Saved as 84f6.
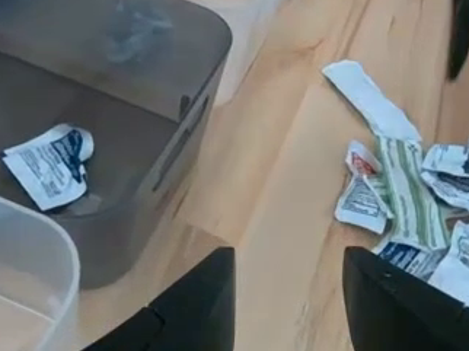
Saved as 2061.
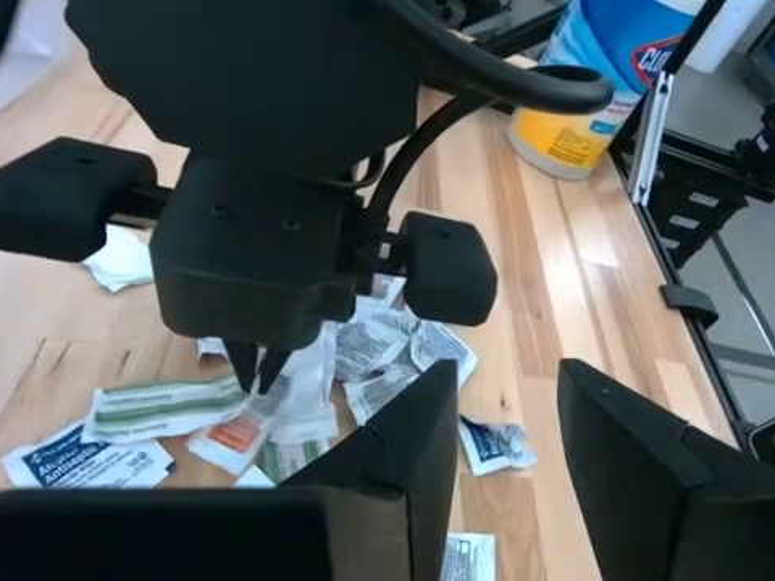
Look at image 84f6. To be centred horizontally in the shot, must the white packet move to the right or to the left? Right.
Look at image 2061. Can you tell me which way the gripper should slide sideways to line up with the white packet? Left.
